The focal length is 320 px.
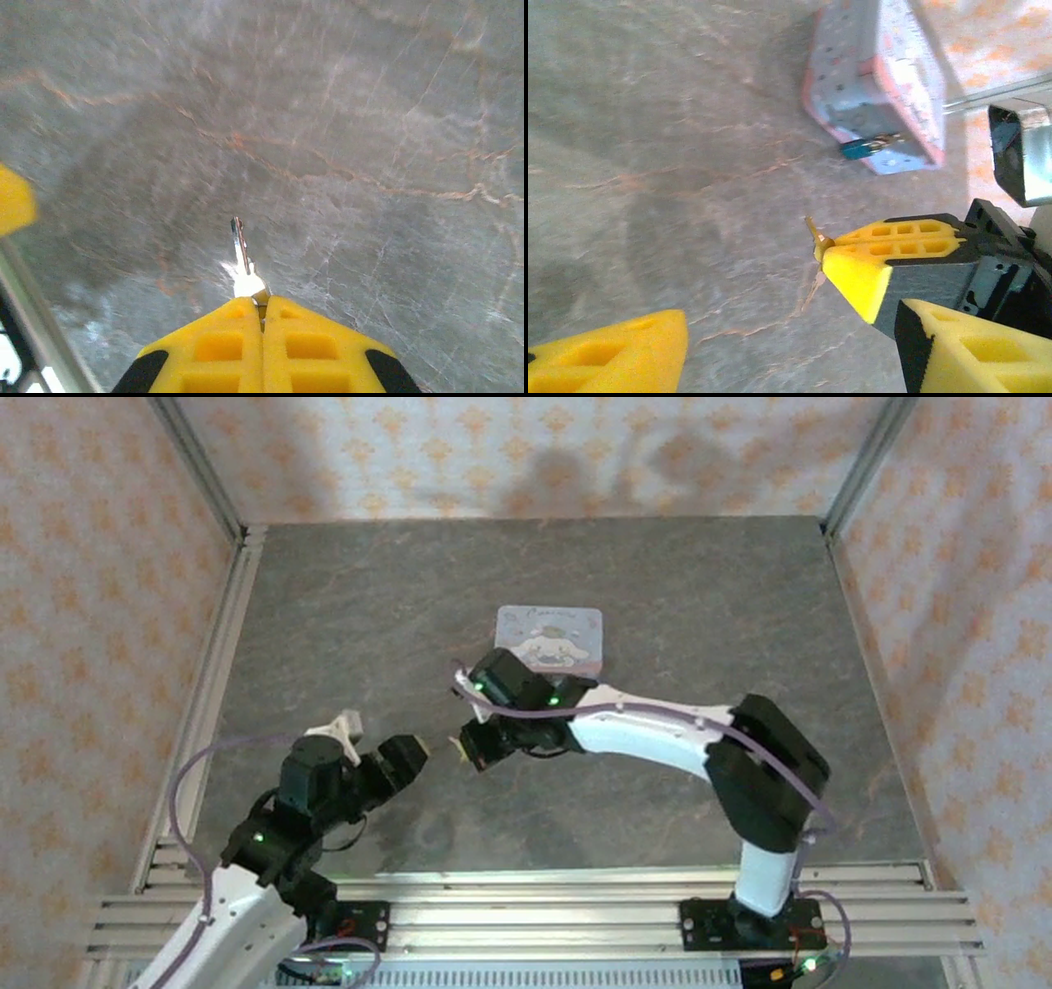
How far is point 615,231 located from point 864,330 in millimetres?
275

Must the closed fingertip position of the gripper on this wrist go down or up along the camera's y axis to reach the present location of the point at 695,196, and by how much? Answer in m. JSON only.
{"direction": "up", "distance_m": 0.035}

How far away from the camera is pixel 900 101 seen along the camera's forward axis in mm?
276

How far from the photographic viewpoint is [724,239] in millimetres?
215

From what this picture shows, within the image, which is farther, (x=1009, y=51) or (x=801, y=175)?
(x=1009, y=51)

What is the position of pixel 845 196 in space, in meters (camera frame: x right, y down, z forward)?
(0.062, -0.001, 0.336)

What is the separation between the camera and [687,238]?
19.4 cm

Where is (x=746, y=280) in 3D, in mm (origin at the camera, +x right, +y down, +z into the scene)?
(-28, 58, 226)

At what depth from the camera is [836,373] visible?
0.30 metres

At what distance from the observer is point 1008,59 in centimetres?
73.2

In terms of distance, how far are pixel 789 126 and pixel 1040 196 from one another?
0.19 meters

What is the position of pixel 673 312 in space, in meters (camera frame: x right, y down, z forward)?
(-0.030, 0.031, 0.087)

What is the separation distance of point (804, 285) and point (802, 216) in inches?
2.33

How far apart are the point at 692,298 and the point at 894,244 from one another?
12.1 centimetres

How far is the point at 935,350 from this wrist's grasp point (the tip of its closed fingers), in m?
0.04

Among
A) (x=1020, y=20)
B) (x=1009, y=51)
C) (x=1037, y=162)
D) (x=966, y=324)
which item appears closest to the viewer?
(x=966, y=324)

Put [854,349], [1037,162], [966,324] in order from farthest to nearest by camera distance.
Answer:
[854,349], [1037,162], [966,324]

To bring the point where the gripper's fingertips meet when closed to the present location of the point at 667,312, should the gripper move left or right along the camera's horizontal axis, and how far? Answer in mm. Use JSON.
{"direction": "left", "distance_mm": 33}

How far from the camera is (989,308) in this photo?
142mm

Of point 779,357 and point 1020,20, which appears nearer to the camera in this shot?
point 779,357

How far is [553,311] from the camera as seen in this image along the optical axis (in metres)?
0.14

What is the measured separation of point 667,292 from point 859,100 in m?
0.20

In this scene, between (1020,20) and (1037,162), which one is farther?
(1020,20)

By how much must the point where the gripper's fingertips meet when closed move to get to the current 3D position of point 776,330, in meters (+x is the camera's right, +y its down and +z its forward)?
(-0.008, 0.067, 0.150)

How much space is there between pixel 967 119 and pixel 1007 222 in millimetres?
832

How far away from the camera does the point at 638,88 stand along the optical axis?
18.0 cm

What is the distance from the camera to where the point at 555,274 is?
0.468 ft
